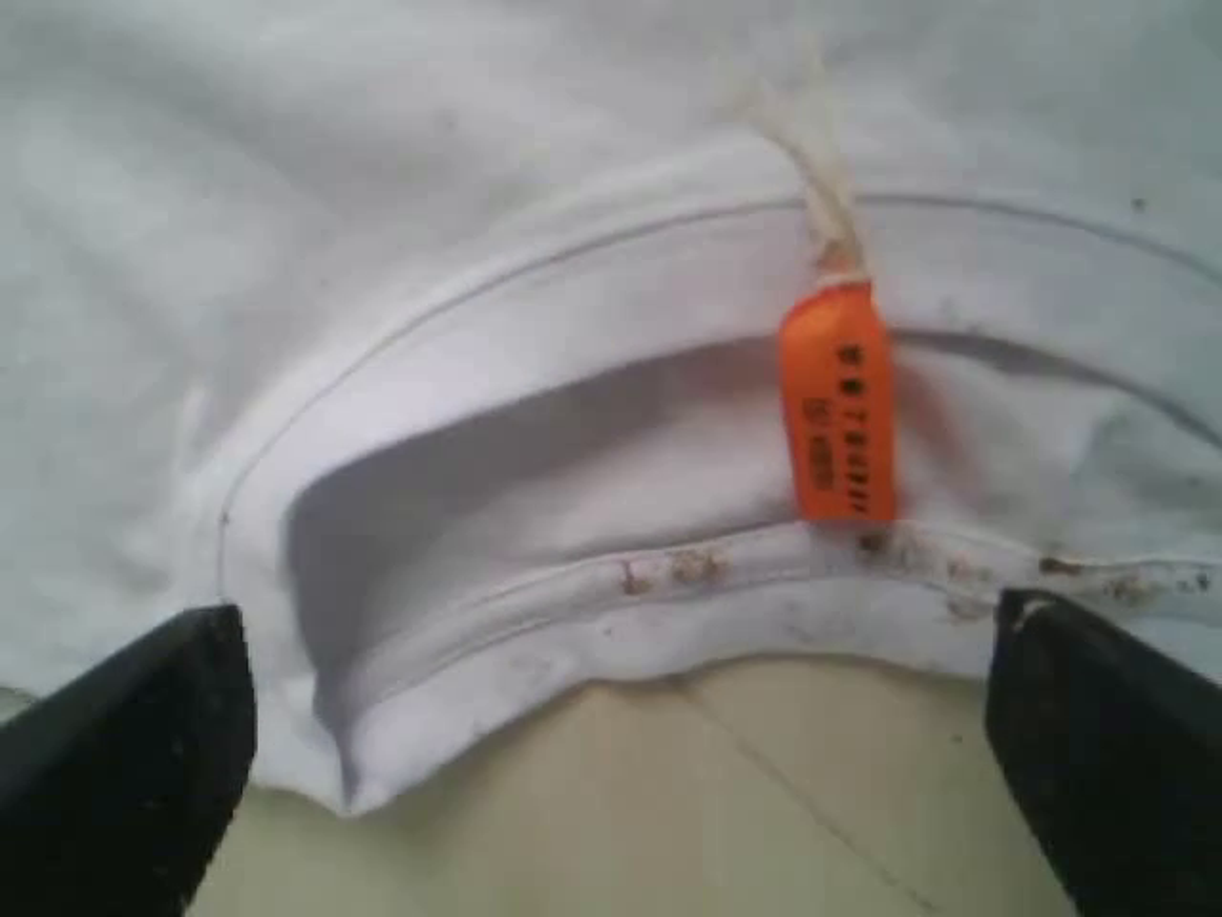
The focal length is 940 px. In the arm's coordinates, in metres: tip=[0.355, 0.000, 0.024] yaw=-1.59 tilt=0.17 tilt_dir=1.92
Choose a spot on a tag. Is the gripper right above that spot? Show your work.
Tag: at (837, 381)
Spot straight below the gripper: (654, 514)
Offset right in the image ≈ 0.024 m
Offset up in the image ≈ 0.033 m
Image right, in the arm's axes = (cos(yaw), sin(yaw)) = (cos(-1.59), sin(-1.59)) = (-0.019, -1.000)
Image up, in the arm's axes = (-sin(yaw), cos(yaw)) = (1.000, -0.019)
Move = offset right × image right + offset up × image up = 0.024 × (-0.019, -1.000) + 0.033 × (1.000, -0.019) = (0.033, -0.025) m
Goal = tip + move = (0.355, 0.000) + (0.033, -0.025) = (0.388, -0.025) m
Length of the move = √(0.033² + (-0.025)²) = 0.041 m
Lined up (within 0.02 m)? 0.041 ≥ 0.02, so no
